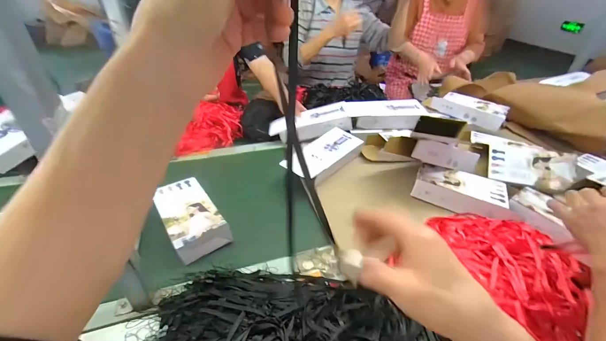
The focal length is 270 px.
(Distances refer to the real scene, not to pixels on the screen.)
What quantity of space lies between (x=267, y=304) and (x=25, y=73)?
1.285 feet

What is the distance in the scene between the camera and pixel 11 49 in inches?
8.52

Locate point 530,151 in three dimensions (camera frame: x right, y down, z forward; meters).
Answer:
(0.594, -0.050, 0.706)

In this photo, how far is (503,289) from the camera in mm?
408

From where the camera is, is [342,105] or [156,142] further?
[342,105]

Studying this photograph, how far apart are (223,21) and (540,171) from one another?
2.784 ft

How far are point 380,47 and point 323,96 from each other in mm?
424

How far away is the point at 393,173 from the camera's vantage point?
0.72 m

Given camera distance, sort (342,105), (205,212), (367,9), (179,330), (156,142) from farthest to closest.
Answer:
(367,9) → (342,105) → (205,212) → (179,330) → (156,142)

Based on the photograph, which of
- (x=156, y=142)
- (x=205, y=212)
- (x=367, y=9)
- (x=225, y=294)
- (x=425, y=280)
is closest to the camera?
(x=156, y=142)

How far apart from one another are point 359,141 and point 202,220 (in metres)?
0.47

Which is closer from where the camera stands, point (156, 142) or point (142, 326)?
point (156, 142)

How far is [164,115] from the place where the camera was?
0.16m

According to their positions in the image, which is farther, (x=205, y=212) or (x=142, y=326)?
(x=205, y=212)

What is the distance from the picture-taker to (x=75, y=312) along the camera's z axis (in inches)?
7.12

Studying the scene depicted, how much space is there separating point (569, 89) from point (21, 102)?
141.5cm

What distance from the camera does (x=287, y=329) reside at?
0.39 m

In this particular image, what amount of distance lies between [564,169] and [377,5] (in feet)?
2.92

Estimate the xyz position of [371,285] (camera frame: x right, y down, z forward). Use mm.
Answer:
(51, 85, 199)

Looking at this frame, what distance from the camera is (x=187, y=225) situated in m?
0.52

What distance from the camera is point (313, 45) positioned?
104.9cm

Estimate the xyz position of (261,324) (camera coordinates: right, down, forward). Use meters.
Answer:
(-0.059, 0.217, 0.382)

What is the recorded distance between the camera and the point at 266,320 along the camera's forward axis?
390 millimetres
